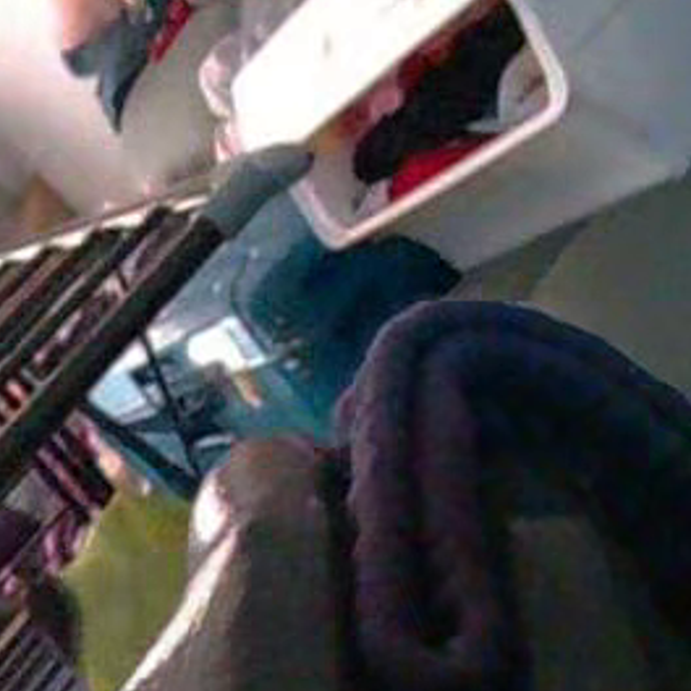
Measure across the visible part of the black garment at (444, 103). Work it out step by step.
Actual span ≈ 5.8 cm
Endpoints: (419, 79), (467, 126)
Apparent span = √((467 - 419)² + (126 - 79)²) = 67 px
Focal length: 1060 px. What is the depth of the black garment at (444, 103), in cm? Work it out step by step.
Depth = focal length × actual span / apparent span = 1060 × 5.8 / 67 = 91.8 cm
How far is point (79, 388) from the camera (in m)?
0.47
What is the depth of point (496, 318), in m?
0.09
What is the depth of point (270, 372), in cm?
100.4
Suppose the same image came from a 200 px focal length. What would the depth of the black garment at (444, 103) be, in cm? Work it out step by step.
Depth = focal length × actual span / apparent span = 200 × 5.8 / 67 = 17.3 cm
